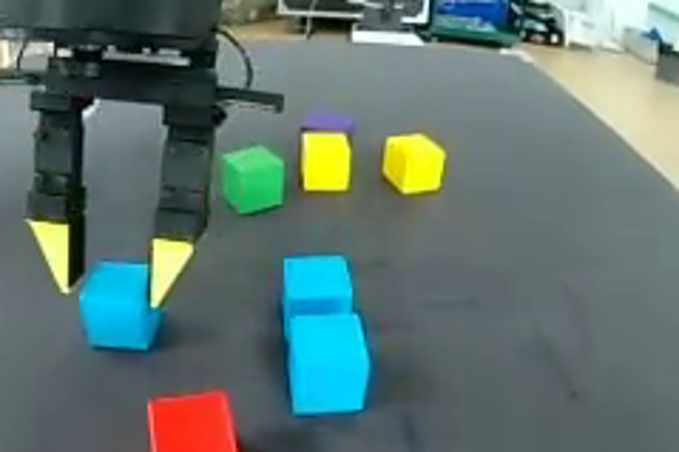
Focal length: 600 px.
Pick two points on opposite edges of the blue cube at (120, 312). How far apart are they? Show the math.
Physical span ≈ 4.1 cm
Edge pixels: (120, 262), (120, 348)
Apparent span = 348 − 262 = 86 px
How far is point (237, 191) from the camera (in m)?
0.370
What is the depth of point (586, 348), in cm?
29.4
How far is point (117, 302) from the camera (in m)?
0.257
